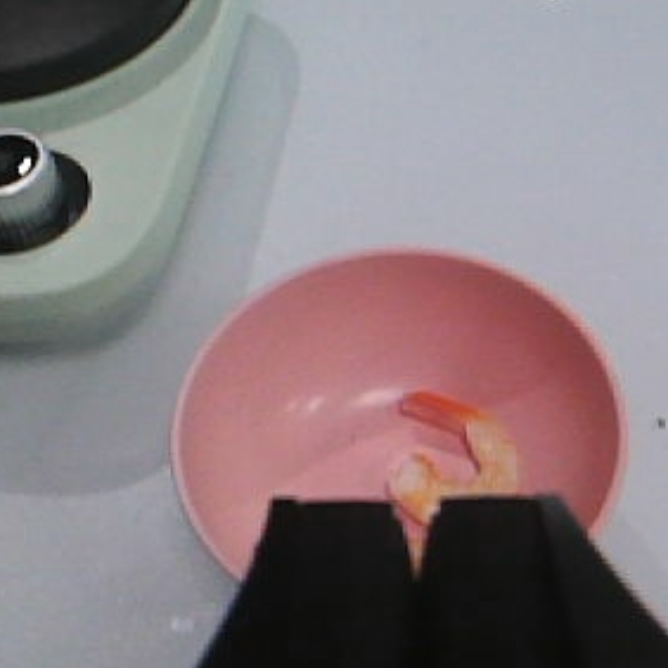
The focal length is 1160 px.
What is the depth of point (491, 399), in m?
0.389
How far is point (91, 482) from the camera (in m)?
0.403
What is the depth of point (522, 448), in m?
0.379
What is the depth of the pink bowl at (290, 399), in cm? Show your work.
Real span ≈ 13.3 cm
Opposite edges: (173, 431), (612, 373)
Span in pixels = √((612 − 173)² + (431 − 373)²) = 443 px
Distance = focal length × real span ÷ span in pixels = 1160 × 13.3 ÷ 443 = 34.8 cm
